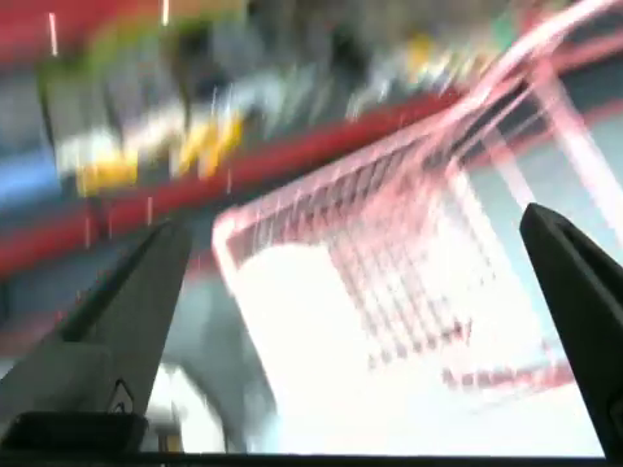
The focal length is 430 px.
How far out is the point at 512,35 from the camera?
2.677 ft

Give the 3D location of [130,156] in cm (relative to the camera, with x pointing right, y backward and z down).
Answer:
(-30.7, -73.0, -13.1)

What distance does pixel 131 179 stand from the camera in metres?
0.75

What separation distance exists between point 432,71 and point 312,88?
23.6 centimetres

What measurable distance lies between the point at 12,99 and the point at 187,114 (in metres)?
0.30

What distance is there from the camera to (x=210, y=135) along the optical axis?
0.71 m

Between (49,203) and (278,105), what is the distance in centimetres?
42.3

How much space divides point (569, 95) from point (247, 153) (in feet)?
2.99

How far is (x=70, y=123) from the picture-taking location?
0.73 metres

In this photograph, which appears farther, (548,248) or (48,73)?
(48,73)

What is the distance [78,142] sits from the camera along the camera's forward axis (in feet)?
2.35

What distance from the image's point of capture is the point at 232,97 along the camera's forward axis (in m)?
0.69

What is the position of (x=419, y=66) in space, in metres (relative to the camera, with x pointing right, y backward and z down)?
(0.204, -0.791, -0.313)

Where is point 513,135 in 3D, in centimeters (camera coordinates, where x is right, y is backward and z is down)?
(56.3, -116.5, -27.3)

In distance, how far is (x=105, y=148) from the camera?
0.72 meters

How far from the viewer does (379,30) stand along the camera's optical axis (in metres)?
0.81

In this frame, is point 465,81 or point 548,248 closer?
point 548,248

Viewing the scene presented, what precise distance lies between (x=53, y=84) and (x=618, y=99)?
1340 mm

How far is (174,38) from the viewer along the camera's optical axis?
0.71 m

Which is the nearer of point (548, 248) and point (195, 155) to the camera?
point (548, 248)

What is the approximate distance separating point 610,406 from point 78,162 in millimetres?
789
